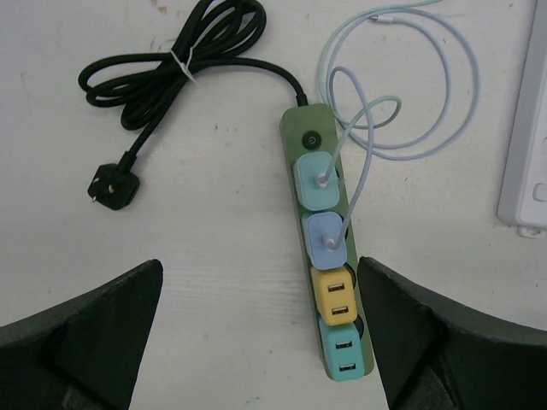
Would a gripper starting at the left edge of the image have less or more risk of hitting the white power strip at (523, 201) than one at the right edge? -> Less
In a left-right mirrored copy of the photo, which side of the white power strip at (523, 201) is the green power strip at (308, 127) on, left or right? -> Right
